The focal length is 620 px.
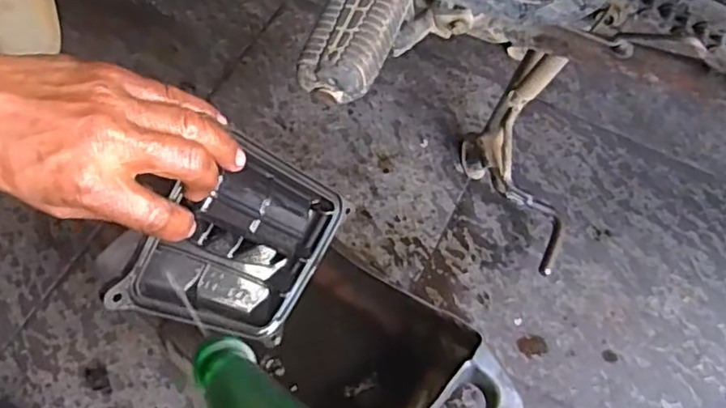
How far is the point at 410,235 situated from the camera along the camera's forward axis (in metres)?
0.62

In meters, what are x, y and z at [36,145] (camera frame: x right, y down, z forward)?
(-0.161, -0.029, 0.307)

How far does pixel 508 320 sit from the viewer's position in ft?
1.90

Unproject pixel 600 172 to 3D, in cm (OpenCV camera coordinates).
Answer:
(25.0, -3.4, 65.5)

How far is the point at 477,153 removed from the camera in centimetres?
63.2

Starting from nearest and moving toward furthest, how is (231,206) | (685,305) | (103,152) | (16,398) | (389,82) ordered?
(103,152)
(231,206)
(16,398)
(685,305)
(389,82)

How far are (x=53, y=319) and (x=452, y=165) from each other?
1.345 ft

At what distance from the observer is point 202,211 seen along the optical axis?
38.7 centimetres

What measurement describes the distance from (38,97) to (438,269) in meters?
0.39

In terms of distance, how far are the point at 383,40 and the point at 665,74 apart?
194 millimetres

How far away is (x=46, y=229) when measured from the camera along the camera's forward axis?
0.60 meters

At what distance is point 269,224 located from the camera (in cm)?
43.2

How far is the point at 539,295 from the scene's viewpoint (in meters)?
0.59

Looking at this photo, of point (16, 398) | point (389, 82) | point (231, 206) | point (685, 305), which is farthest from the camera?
point (389, 82)

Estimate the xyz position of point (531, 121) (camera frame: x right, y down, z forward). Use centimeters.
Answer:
(18.4, -9.0, 67.9)

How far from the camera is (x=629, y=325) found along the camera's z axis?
0.58m

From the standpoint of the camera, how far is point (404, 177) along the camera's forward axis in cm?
64.3

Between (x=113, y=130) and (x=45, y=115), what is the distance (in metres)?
0.03

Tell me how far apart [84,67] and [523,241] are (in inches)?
17.02

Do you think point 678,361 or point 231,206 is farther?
point 678,361

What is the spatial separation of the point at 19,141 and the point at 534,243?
464mm

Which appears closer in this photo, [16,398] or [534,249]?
[16,398]
